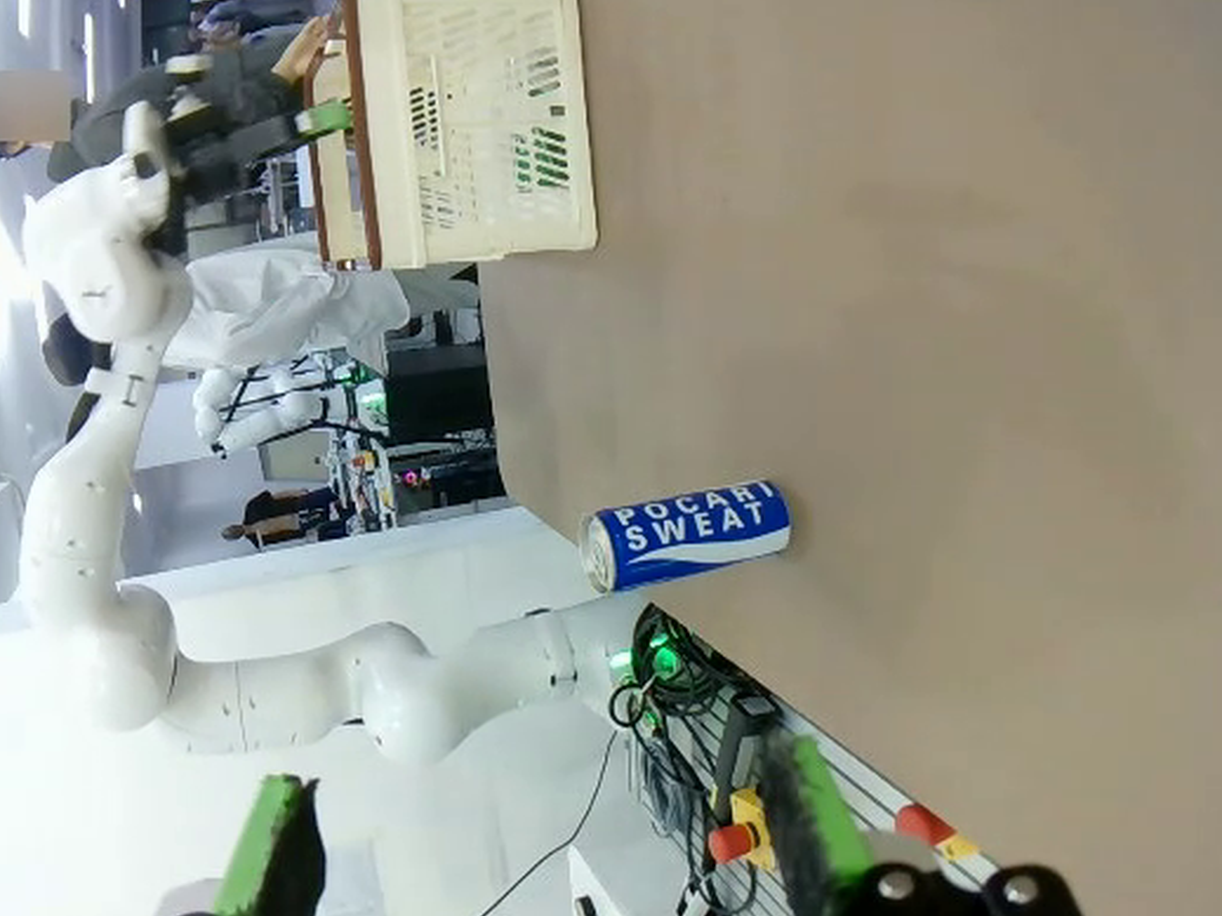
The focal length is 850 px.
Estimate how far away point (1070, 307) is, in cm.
30.1
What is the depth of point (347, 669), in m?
0.976
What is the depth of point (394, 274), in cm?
191.4
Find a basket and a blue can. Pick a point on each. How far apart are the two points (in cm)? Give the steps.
Basket: at (462, 76), depth ≈ 63.1 cm
Blue can: at (702, 530), depth ≈ 51.5 cm
Difference across the image ≈ 41.6 cm
Depth difference = 63.1 − 51.5 = 11.6 cm
Total distance = √(difference across the image² + depth difference²) = √(41.6² + 11.6²) = 43.2 cm
